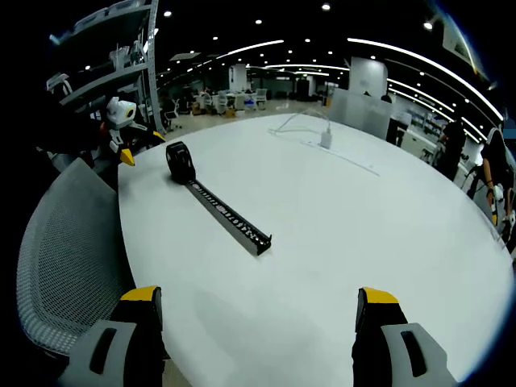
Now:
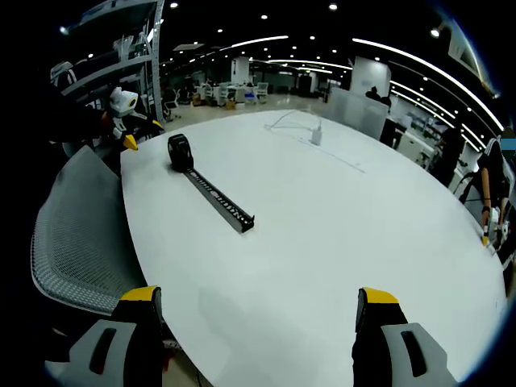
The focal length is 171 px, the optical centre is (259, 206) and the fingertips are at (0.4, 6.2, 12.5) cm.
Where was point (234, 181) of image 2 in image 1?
[242, 192]
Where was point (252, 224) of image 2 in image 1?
[268, 244]
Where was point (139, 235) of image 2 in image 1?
[135, 253]
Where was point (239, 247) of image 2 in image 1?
[252, 269]
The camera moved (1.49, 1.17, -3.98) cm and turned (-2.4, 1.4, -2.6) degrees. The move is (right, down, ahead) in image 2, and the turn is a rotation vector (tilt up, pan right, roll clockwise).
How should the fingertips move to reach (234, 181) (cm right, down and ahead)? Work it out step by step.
Same point in image 1: (242, 192)
Lens distortion: small
Corrected for the turn = (242, 192) rotated by (2.4, -1.4, 2.6) degrees = (239, 184)
Parallax in x = 239 - 234 = 5 px, too small to triangulate
Estimated depth ≈ 35.0 cm
Right of the camera ≈ -5.3 cm
Down from the camera ≈ -5.2 cm
From the fingertips = (right, down, depth) - fingertips = (-5.3, -5.2, 35.0) - (0.4, 6.2, 12.5) = (-5.7, -11.4, 22.5) cm
Would the fingertips close on that exact spot? no
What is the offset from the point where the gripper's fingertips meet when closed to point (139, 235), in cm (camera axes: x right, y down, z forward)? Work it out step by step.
Same point in image 1: (135, 253)
Lens distortion: too large to triangulate
Estimated depth ≈ 23.6 cm
Right of the camera ≈ -20.6 cm
Down from the camera ≈ 5.1 cm
From the fingertips = (right, down, depth) - fingertips = (-20.6, 5.1, 23.6) - (0.4, 6.2, 12.5) = (-21.0, -1.1, 11.1) cm
Would the fingertips close on that exact spot? no
